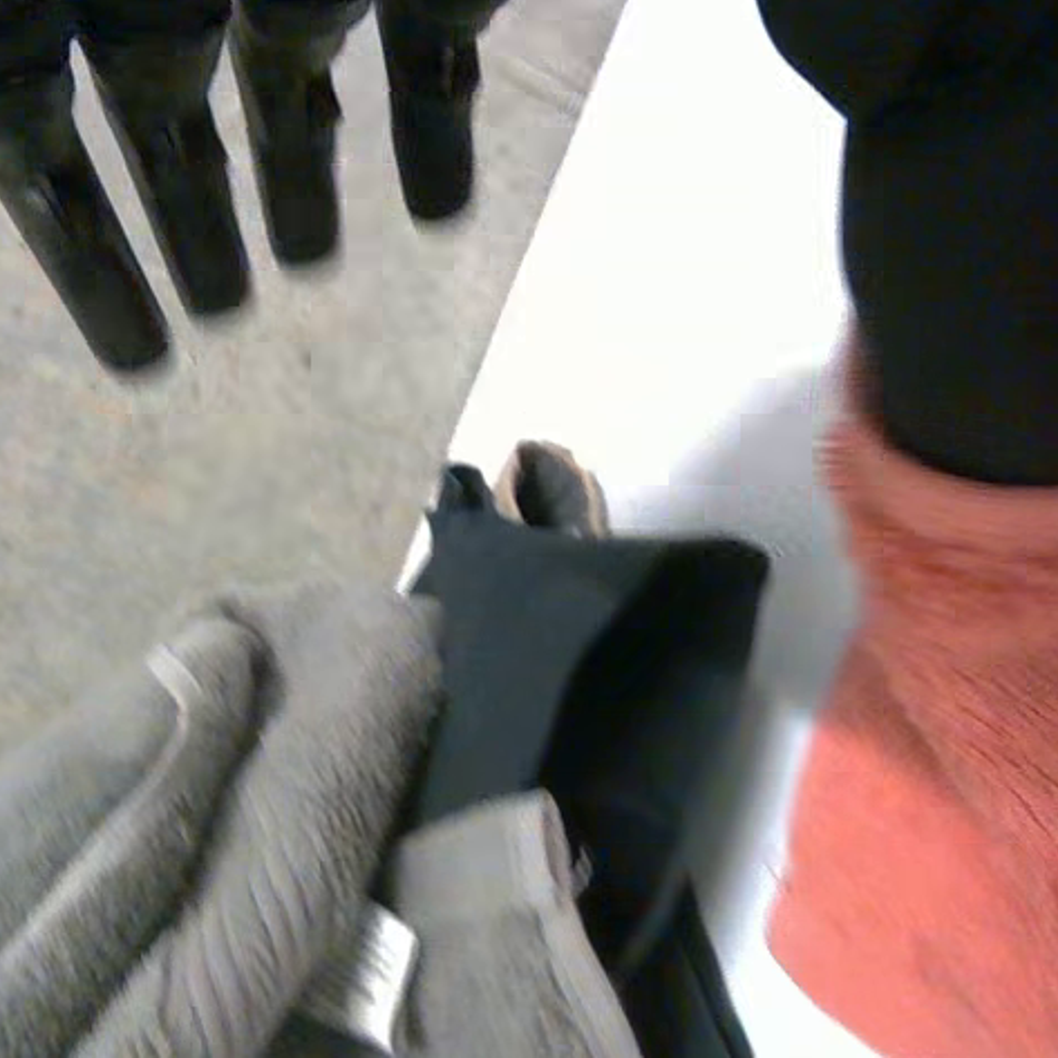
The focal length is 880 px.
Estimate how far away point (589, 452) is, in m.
0.324
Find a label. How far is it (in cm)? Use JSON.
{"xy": [356, 992], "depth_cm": 17.8}
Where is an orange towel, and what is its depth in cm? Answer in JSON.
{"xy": [974, 911], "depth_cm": 12.9}
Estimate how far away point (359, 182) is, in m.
0.507
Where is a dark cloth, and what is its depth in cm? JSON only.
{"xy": [596, 654], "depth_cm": 17.4}
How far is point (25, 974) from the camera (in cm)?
17.5
